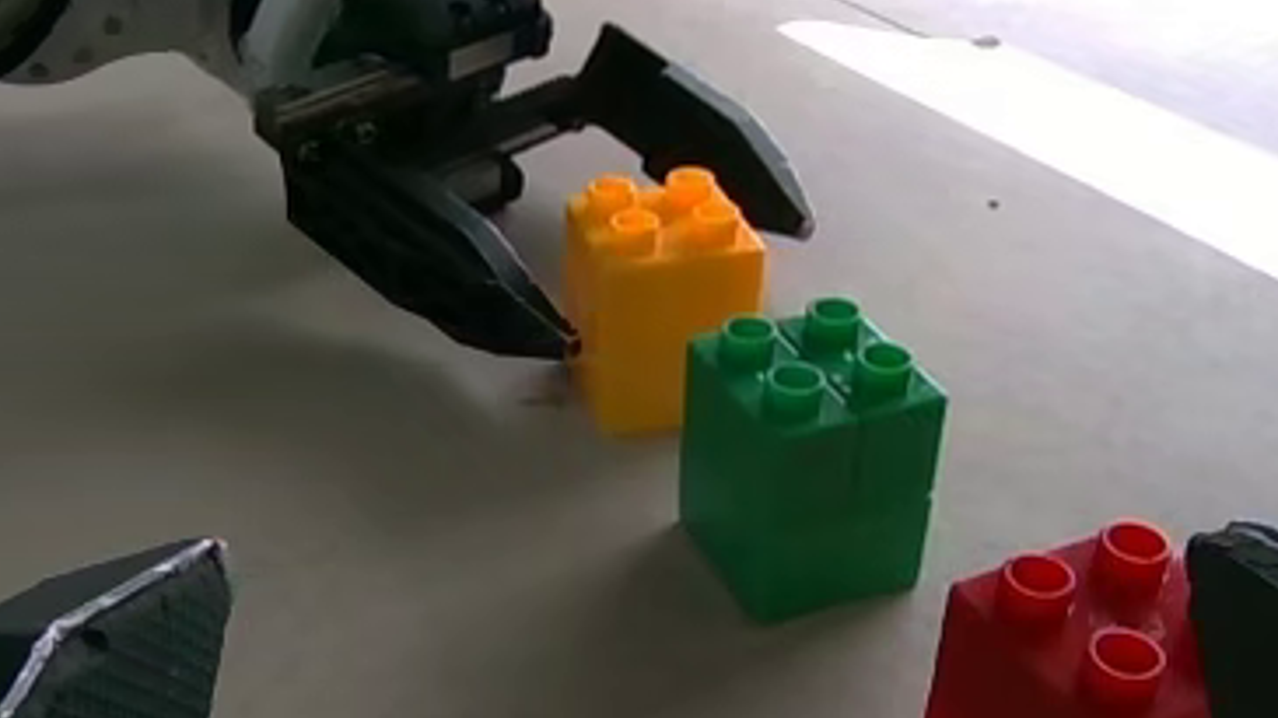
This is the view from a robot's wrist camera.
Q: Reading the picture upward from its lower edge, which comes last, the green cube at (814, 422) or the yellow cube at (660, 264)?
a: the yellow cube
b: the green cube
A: a
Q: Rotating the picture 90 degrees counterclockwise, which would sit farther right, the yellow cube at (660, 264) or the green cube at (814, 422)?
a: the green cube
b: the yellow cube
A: a
